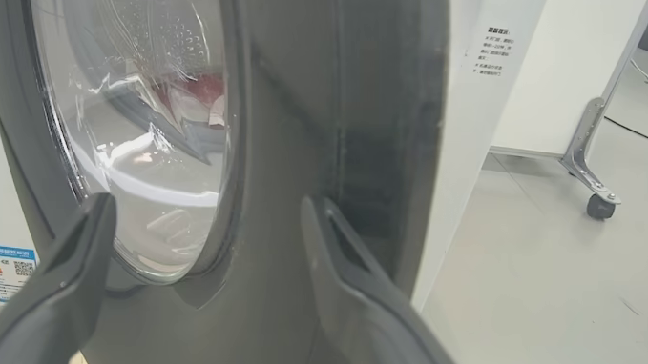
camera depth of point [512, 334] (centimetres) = 81.6
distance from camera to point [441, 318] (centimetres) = 80.9
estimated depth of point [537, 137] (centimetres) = 128.4
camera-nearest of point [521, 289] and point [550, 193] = point [521, 289]
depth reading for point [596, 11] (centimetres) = 111.4
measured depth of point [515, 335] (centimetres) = 81.4
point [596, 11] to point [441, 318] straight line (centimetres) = 76.9
